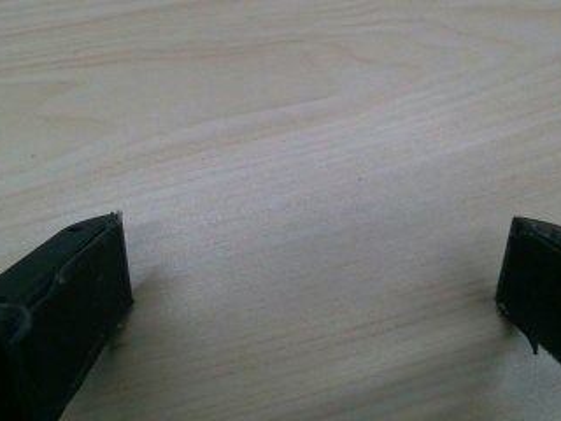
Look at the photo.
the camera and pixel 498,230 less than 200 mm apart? yep
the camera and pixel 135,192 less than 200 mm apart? yep
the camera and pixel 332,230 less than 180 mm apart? yep
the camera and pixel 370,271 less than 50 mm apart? nope
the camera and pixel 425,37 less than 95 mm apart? nope
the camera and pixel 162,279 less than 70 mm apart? nope
